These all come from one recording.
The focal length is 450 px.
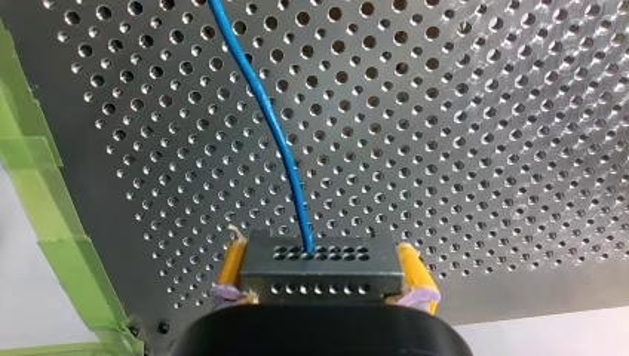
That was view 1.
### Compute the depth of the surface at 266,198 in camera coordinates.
34.5 centimeters

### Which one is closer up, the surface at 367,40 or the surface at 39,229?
the surface at 367,40

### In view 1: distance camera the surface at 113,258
37.1 centimeters

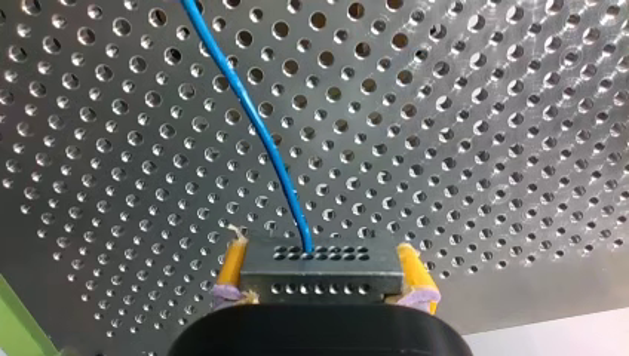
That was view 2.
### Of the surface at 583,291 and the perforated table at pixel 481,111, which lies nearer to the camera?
the perforated table at pixel 481,111

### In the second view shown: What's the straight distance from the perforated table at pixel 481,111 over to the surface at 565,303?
17.9 centimeters

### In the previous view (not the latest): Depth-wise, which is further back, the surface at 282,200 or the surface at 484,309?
the surface at 484,309

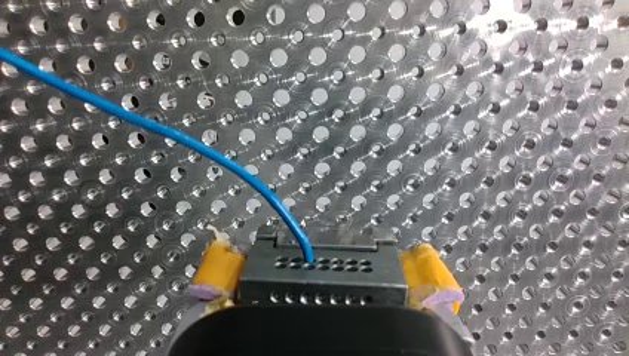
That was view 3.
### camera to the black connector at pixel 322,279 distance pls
11.3 centimeters

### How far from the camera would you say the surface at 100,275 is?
26.6 centimeters

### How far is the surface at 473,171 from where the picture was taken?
23.7 centimeters

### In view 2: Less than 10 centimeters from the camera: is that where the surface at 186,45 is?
nope

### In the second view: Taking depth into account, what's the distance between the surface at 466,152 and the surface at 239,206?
14.5 centimeters

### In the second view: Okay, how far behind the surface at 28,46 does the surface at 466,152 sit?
3.9 centimeters

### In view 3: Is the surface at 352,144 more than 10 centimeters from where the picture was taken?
yep

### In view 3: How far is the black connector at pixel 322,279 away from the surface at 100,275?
20.2 centimeters

